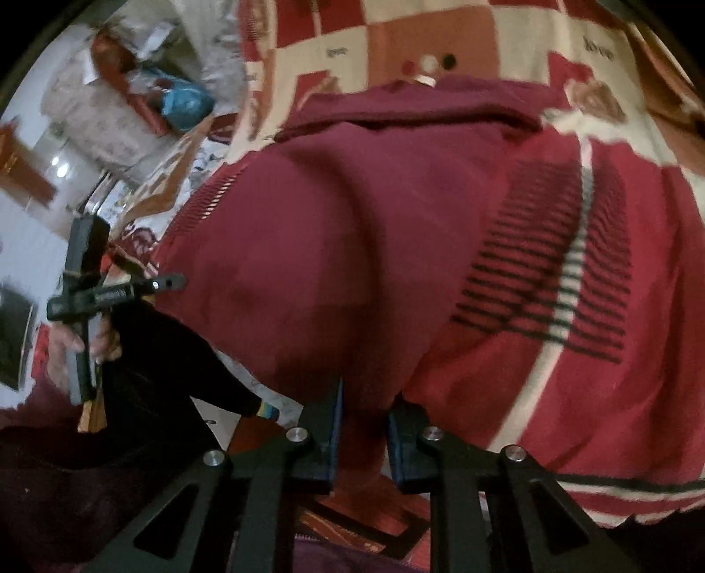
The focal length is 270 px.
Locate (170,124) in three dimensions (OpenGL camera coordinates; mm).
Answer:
(-832, 849, -793)

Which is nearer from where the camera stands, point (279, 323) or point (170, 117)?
point (279, 323)

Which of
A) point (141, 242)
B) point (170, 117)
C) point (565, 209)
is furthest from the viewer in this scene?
point (170, 117)

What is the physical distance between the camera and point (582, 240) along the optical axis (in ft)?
0.348

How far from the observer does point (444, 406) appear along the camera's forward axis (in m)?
0.128

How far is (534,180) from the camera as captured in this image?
14.5cm

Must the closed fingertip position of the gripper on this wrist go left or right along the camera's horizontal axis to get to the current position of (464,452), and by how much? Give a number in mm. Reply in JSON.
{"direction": "right", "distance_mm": 32}

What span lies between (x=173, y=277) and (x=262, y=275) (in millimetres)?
145

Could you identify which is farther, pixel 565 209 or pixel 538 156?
pixel 538 156

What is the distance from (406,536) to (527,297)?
468 millimetres

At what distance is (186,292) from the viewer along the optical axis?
0.924 feet

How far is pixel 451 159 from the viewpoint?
0.573 ft

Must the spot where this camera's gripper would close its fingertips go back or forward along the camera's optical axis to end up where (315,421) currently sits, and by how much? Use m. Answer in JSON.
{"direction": "back", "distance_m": 0.040}

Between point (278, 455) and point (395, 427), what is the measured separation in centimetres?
4.1

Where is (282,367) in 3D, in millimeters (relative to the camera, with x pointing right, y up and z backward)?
(-50, -38, -180)

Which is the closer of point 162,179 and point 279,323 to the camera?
point 279,323

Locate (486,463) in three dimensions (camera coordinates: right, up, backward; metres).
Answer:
(0.039, -0.045, -0.065)

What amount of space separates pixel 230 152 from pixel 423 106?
545mm

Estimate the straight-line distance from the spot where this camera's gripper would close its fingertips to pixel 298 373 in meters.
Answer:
0.057

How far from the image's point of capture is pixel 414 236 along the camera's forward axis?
0.152 metres

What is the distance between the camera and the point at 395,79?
358mm

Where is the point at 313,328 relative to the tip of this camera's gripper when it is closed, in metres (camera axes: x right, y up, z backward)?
(-0.028, 0.026, -0.045)

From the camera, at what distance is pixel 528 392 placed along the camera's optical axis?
10.6 centimetres

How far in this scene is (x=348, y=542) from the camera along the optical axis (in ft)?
1.413

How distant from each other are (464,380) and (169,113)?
4.397 feet

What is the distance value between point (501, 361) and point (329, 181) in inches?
7.65

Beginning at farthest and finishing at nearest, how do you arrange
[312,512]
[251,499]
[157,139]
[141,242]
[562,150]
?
1. [157,139]
2. [141,242]
3. [312,512]
4. [562,150]
5. [251,499]
